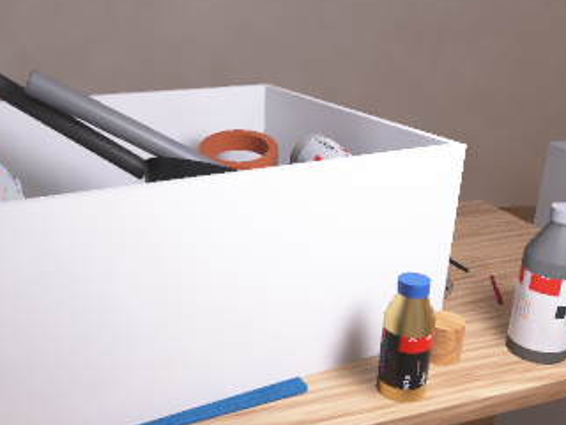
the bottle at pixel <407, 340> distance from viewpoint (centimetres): 61.9
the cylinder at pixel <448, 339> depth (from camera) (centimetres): 69.7
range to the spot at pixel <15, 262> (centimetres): 49.0
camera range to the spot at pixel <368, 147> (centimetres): 81.5
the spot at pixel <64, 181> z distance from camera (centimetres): 89.0
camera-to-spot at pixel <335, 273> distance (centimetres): 65.7
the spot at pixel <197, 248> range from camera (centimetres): 56.7
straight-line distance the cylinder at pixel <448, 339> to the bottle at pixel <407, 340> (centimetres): 9.6
